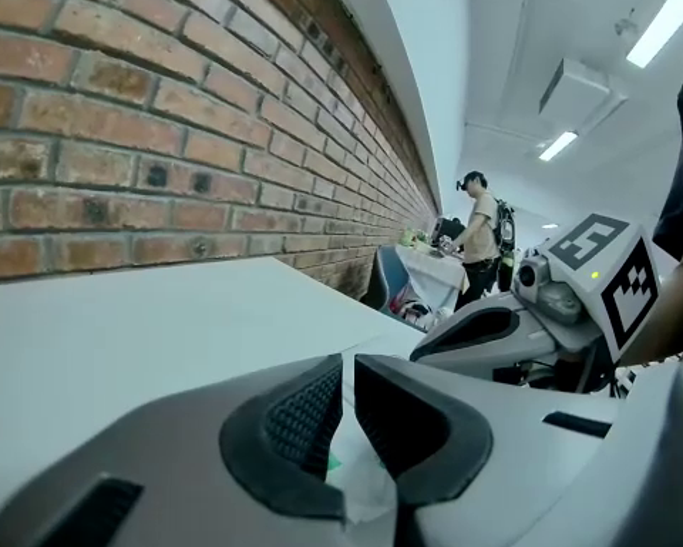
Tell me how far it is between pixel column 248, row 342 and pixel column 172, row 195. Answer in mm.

Roughly 265mm

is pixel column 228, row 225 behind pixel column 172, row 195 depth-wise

Yes

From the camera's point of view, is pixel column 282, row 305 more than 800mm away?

No

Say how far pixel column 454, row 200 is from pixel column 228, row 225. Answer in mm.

Roughly 4806mm

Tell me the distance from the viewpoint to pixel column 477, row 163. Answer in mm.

Roughly 3676mm

